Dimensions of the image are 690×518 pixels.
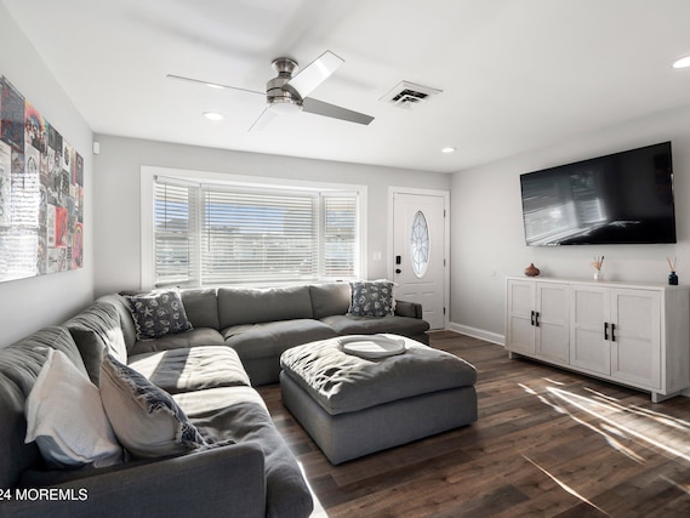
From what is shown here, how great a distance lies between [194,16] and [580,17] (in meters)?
2.02

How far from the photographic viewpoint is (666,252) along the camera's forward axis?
3120mm

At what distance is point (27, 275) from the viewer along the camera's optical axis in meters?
1.91

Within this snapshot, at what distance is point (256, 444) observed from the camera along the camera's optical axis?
118 cm

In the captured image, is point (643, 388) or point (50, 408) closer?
point (50, 408)

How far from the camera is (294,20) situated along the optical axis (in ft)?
6.15

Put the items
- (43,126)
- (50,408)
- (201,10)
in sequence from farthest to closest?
(43,126), (201,10), (50,408)

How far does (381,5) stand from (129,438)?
6.99 ft

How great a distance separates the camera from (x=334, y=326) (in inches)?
149

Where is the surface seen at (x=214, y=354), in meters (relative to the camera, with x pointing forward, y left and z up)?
(2.70, 0.99, -0.73)

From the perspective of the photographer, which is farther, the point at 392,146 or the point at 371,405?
the point at 392,146

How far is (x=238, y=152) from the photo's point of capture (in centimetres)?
433

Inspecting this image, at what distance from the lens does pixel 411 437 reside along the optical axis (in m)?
2.26

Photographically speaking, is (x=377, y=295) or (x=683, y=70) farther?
(x=377, y=295)

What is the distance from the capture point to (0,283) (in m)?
1.69

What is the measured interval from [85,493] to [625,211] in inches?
166

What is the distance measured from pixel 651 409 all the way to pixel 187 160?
5017 mm

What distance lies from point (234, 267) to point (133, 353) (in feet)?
5.71

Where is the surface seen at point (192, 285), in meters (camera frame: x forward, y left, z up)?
(4.20, 1.79, -0.31)

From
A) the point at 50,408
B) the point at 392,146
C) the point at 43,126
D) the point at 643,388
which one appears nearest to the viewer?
the point at 50,408

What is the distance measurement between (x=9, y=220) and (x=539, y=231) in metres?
4.54

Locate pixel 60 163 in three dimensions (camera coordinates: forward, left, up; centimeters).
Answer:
(247, 194, 65)

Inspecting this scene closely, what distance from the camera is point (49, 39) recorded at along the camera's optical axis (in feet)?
6.81
